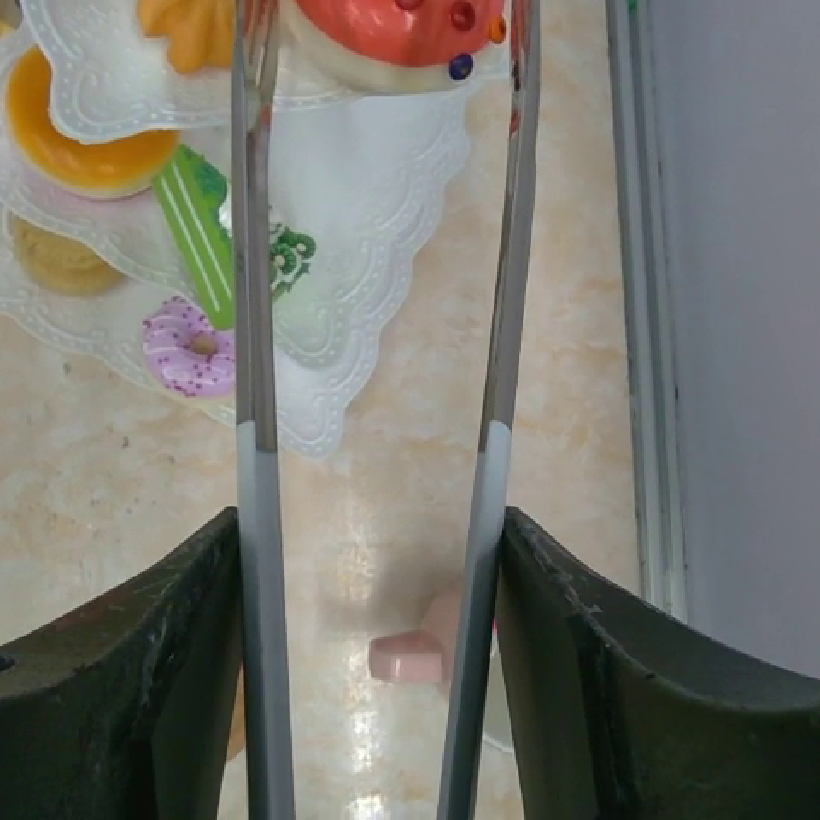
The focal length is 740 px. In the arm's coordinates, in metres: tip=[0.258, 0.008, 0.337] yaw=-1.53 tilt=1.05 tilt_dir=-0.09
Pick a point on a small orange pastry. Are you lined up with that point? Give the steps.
Small orange pastry: pixel (108, 169)
Going straight down, the gripper lands at: (265, 529)
Error right in the picture ≈ -0.080 m
Error up in the picture ≈ 0.143 m
Picture right, in the arm's axes = (cos(yaw), sin(yaw)) = (cos(-1.53), sin(-1.53)) = (0.041, -0.999)
Picture up, in the arm's axes = (-sin(yaw), cos(yaw)) = (0.999, 0.041)
Move = error right × picture right + error up × picture up = -0.080 × (0.041, -0.999) + 0.143 × (0.999, 0.041) = (0.140, 0.086) m
Target = tip + move = (0.258, 0.008) + (0.140, 0.086) = (0.398, 0.094) m
Distance to move = √(0.140² + 0.086²) = 0.164 m
Lined up (within 0.02 m)? 0.164 ≥ 0.02, so no
